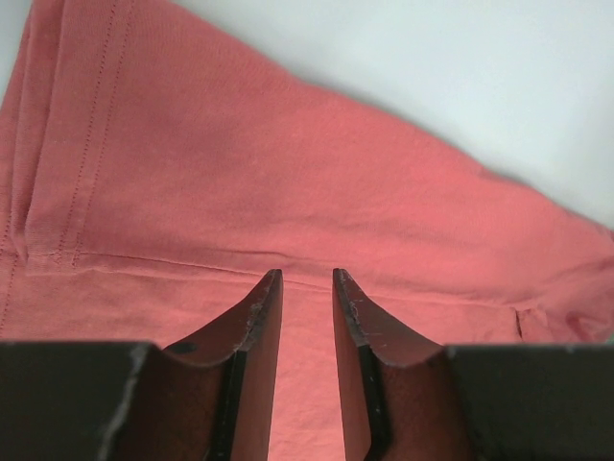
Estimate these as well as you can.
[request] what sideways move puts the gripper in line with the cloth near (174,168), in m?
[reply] Roughly 0.06 m to the left for the cloth near (174,168).
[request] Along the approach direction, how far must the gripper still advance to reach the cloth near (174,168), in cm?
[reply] That'd be 5 cm.
